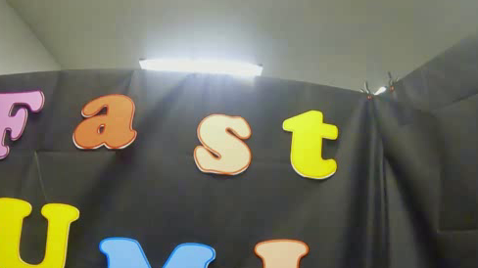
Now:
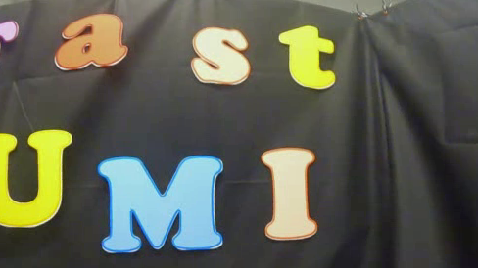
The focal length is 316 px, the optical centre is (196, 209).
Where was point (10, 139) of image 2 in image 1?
[26, 206]
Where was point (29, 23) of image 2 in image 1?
[54, 96]
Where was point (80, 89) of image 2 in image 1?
[92, 168]
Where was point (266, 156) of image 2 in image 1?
[260, 248]
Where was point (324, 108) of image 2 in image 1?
[323, 198]
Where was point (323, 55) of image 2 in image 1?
[326, 142]
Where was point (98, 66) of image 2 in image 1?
[109, 148]
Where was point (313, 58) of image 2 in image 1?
[316, 145]
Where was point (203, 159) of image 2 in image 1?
[197, 247]
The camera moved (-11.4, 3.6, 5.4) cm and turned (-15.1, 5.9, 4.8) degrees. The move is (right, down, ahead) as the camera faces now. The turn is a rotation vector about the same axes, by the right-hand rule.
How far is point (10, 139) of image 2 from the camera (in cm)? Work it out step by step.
Same point in image 1: (26, 206)
Lens distortion: too large to triangulate
Depth ≈ 78.9 cm
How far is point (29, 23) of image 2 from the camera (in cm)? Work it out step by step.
Same point in image 1: (54, 96)
Lens distortion: too large to triangulate
Depth ≈ 76.6 cm
